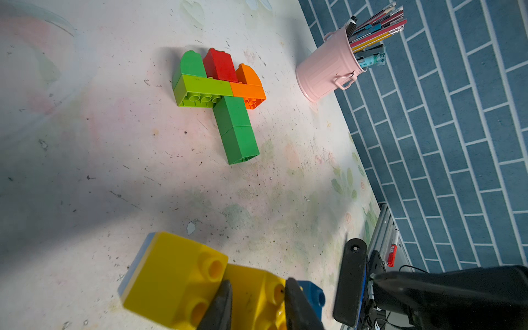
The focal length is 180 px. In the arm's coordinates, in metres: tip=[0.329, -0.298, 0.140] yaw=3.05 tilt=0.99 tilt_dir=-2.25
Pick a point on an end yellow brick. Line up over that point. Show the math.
End yellow brick: pixel (251, 302)
Where the gripper would land: (258, 281)
Gap right in the image ≈ -0.011 m
Gap up in the image ≈ -0.005 m
Image right, in the arm's axes = (cos(yaw), sin(yaw)) = (cos(3.05), sin(3.05)) = (-0.996, 0.091)
Image up, in the arm's axes = (-sin(yaw), cos(yaw)) = (-0.091, -0.996)
Move = gap right × image right + gap up × image up = -0.011 × (-0.996, 0.091) + (-0.005) × (-0.091, -0.996) = (0.011, 0.004) m
Goal = tip + move = (0.329, -0.298) + (0.011, 0.004) = (0.340, -0.294) m
Length of the move = √(0.011² + 0.004²) = 0.012 m
Lined up before moving (within 0.02 m)? 0.012 < 0.02, so yes
